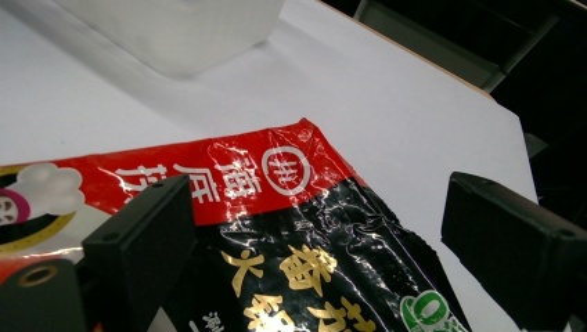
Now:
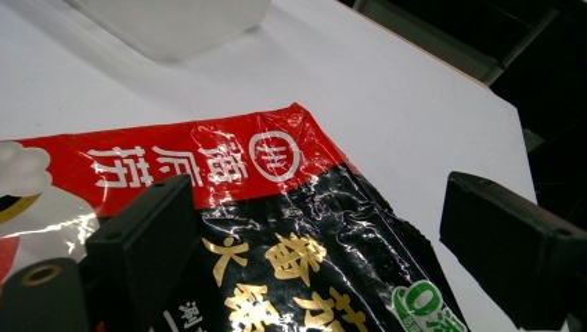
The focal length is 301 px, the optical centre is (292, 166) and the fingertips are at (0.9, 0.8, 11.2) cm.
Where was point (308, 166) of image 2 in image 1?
[318, 180]
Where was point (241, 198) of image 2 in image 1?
[256, 212]
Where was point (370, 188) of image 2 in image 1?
[377, 201]
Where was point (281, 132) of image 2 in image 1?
[292, 147]
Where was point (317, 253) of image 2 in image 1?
[328, 264]
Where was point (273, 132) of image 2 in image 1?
[284, 147]
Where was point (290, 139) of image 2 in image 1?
[300, 153]
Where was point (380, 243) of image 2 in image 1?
[388, 254]
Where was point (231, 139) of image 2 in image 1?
[245, 154]
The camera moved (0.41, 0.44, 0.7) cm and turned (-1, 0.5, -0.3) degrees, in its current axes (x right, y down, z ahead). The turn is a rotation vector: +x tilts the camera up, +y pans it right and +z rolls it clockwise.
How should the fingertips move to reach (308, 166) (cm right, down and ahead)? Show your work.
Match in image 1: (318, 180)
Lens distortion: small
With the camera's turn undone = (318, 180) rotated by (1, -0.5, 0.3) degrees = (315, 175)
Shift in y = 175 - 166 = 9 px, too small to triangulate
Depth by eye ≈ 14.3 cm
Right of the camera = (x - centre x) * depth / focal length = (308 - 292) * 14.3 / 301 = 0.8 cm
Down from the camera = (y - centre y) * depth / focal length = (166 - 166) * 14.3 / 301 = 0.0 cm
Offset = (right, down, depth) - fingertips = (0.8, 0.0, 14.3) - (0.9, 0.8, 11.2) = (-0.1, -0.8, 3.1) cm
Between the fingers? no
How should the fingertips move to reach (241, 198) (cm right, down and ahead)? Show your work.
Match in image 1: (256, 212)
Lens distortion: small
With the camera's turn undone = (256, 212) rotated by (1, -0.5, 0.3) degrees = (253, 206)
Shift in x = 253 - 241 = 12 px
Pixels from centre = 253 - 292 = -39 px
Depth = (focal length * move right - pixels from centre * move ahead) / shift = (301 * 0.41 - (-39) * 0.7) / 12 = (123.41 - (-27.3)) / 12 = 150.71 / 12 = 12.6 cm
Right of the camera = (x - centre x) * depth / focal length = (241 - 292) * 12.6 / 301 = -2.1 cm
Down from the camera = (y - centre y) * depth / focal length = (198 - 166) * 12.6 / 301 = 1.3 cm
Offset = (right, down, depth) - fingertips = (-2.1, 1.3, 12.6) - (0.9, 0.8, 11.2) = (-3.0, 0.5, 1.4) cm
Between the fingers? maybe
